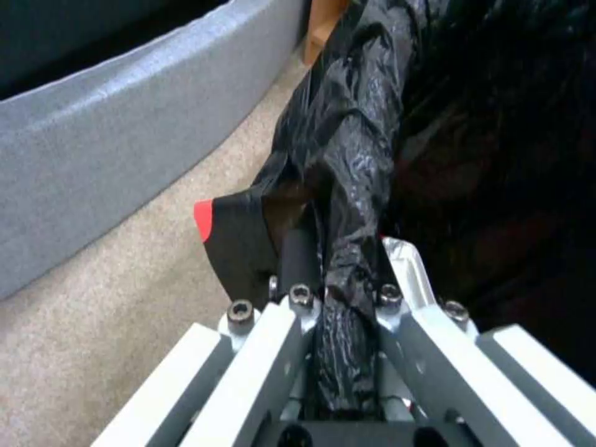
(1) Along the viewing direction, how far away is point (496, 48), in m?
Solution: ~0.174 meters
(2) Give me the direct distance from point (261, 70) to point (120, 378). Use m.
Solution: ~0.500 meters
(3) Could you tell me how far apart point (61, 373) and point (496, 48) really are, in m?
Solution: ~0.508 meters
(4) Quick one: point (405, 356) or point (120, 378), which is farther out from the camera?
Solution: Point (120, 378)
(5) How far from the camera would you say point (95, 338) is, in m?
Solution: ~0.403 meters
